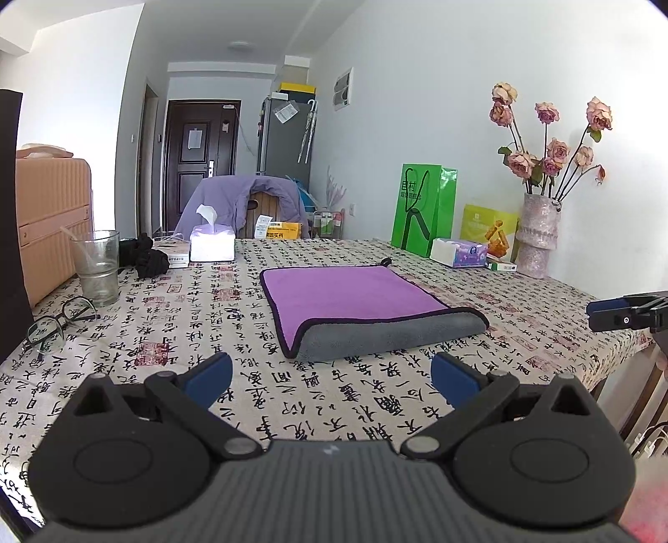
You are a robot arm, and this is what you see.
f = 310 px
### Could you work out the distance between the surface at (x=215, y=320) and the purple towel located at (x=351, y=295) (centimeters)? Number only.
23.2

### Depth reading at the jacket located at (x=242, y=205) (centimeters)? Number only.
119.4

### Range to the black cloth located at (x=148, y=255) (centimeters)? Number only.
51.1

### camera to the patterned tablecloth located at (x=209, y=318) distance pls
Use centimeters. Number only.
39.7

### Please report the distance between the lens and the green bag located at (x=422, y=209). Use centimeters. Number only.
86.3

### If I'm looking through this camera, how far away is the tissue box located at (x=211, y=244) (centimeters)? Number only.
62.9

